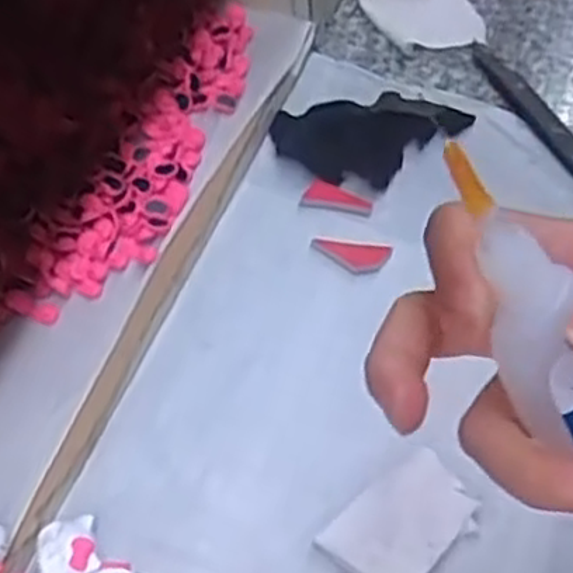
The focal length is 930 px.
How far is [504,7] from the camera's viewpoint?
0.56 m

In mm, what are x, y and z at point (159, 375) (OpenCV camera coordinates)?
(-55, 39, 423)

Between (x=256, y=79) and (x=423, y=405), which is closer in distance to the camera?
(x=423, y=405)

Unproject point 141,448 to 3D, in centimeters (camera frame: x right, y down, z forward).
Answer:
(-6.0, 6.8, 40.2)

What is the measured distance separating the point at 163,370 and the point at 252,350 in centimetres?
4.0

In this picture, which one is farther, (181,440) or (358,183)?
(358,183)

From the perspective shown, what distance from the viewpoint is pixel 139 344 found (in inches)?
16.75

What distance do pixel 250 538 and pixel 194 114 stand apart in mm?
219

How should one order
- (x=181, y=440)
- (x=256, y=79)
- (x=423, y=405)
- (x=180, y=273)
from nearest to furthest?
(x=423, y=405) < (x=181, y=440) < (x=180, y=273) < (x=256, y=79)

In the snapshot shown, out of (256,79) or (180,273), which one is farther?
(256,79)

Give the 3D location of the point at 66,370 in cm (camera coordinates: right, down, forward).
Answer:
(-9.3, 3.6, 41.6)

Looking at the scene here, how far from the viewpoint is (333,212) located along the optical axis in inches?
18.46

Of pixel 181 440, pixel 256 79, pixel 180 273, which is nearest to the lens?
pixel 181 440

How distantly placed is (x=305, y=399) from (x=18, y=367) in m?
0.12

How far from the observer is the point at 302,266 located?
45.5 cm

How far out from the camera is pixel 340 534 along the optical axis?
0.38 m

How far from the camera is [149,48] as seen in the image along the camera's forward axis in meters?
0.50

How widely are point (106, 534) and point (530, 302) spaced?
0.774 ft

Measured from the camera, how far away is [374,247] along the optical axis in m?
0.45

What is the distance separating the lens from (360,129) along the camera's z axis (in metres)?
0.48

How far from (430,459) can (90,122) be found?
0.762ft

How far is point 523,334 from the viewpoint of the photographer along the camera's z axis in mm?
210

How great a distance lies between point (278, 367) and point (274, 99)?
155 mm
